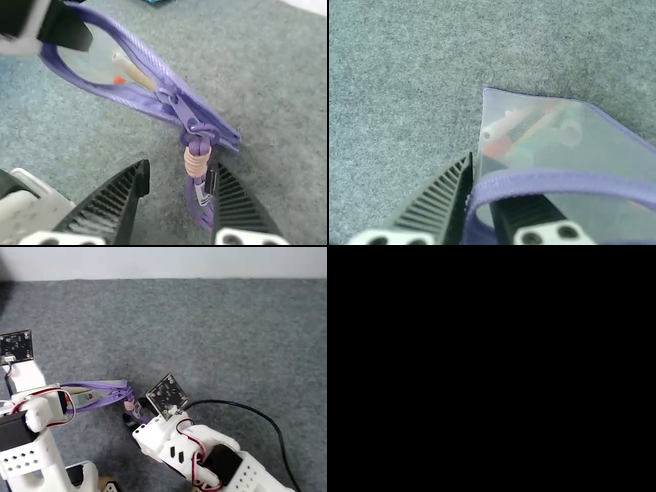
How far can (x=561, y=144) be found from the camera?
0.848 feet

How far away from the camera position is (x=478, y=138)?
273mm

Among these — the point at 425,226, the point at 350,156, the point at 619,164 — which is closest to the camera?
the point at 425,226

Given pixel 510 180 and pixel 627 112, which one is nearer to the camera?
pixel 510 180

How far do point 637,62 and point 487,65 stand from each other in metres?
0.19

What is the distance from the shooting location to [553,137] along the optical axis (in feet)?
0.86

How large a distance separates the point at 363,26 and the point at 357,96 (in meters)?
0.10

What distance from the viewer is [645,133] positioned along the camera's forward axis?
276mm

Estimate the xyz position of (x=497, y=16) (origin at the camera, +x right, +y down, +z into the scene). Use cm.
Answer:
(0.7, -13.9, 30.3)

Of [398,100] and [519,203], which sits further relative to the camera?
[398,100]

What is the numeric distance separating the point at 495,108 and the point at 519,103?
0.03m

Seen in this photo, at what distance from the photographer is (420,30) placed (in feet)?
0.99

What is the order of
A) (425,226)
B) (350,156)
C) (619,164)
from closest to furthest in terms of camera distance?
(425,226)
(619,164)
(350,156)

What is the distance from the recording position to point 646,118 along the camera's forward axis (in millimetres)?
280

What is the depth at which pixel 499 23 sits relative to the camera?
0.30m

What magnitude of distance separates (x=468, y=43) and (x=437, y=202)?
0.24m

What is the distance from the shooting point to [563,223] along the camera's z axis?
3.00 inches

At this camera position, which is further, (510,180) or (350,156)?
(350,156)

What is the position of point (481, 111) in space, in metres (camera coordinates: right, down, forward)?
(-0.013, -0.013, 0.283)

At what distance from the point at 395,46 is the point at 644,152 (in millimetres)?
323

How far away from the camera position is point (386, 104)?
11.29 inches

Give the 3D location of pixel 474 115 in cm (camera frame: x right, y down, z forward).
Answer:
(-2.1, -0.9, 28.3)

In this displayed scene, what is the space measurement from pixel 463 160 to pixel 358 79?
0.781 feet
